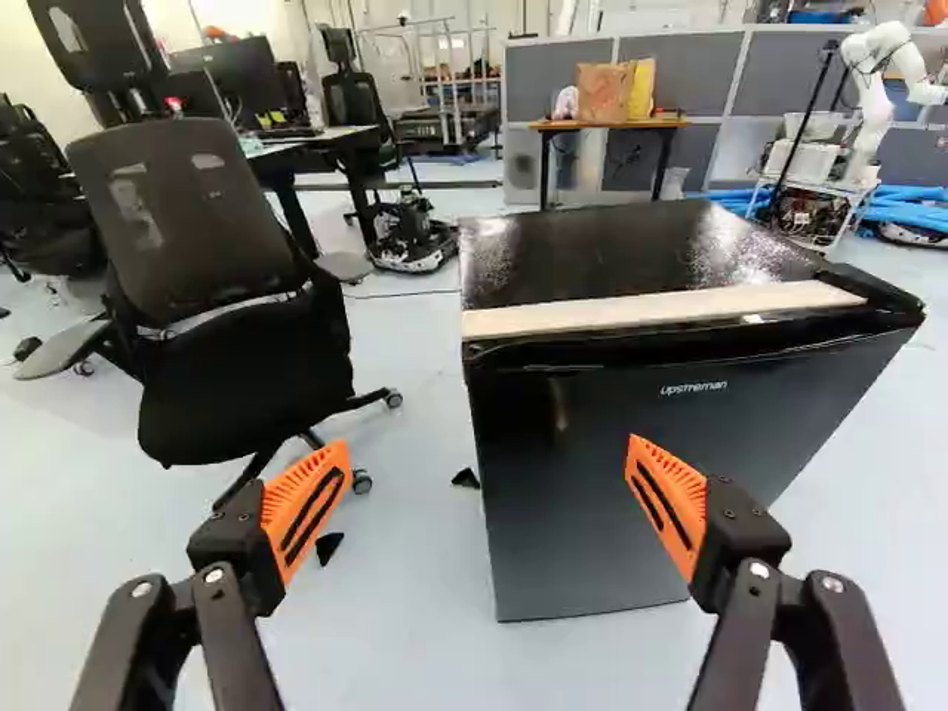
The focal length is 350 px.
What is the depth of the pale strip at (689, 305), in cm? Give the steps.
Actual size ≈ 41.7 cm
Edge pixels: (463, 326), (846, 291)
Size in the image = √((846 − 463)² + (326 − 291)²) = 385 px
Depth = focal length × actual size ÷ size in the image = 350 × 41.7 ÷ 385 = 37.9 cm
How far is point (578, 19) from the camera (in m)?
2.815
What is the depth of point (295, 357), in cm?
85.8
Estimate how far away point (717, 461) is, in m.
0.463
